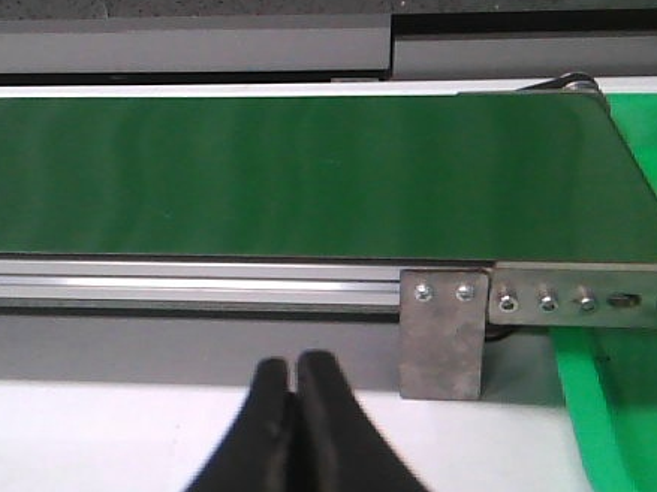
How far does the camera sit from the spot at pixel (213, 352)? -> I'd estimate 13.9 inches.
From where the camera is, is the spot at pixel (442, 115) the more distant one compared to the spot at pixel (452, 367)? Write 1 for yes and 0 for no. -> 1
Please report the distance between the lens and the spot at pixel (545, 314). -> It's about 11.5 inches away.
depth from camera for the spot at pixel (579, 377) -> Somewhere near 11.6 inches.
